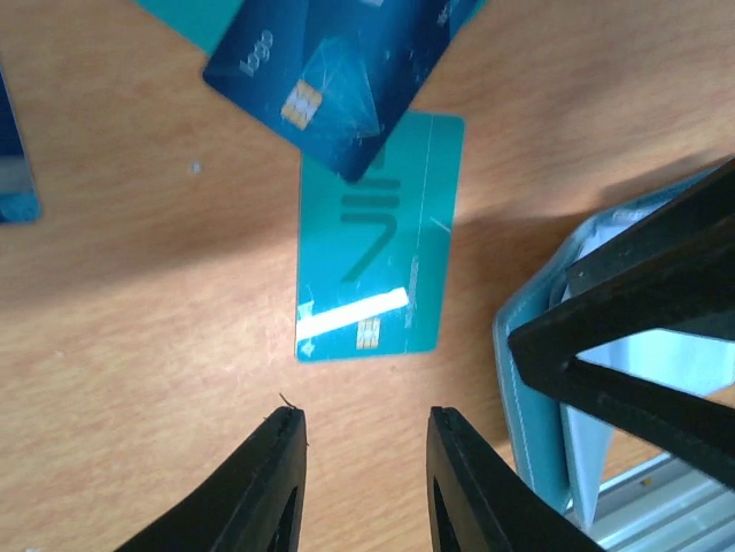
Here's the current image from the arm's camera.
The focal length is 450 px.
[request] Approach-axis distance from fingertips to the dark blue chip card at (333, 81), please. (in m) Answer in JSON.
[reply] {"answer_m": 0.070}
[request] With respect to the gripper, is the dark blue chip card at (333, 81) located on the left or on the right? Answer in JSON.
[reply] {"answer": "left"}
